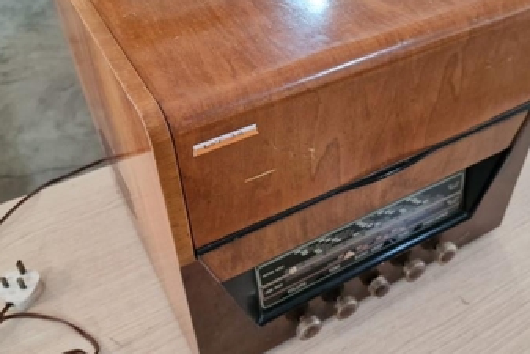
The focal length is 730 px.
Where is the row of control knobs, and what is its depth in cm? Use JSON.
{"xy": [375, 290], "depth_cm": 77.8}
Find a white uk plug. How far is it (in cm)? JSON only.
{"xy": [19, 288], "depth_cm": 81.6}
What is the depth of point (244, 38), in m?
0.608
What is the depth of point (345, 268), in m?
0.751
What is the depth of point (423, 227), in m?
0.794
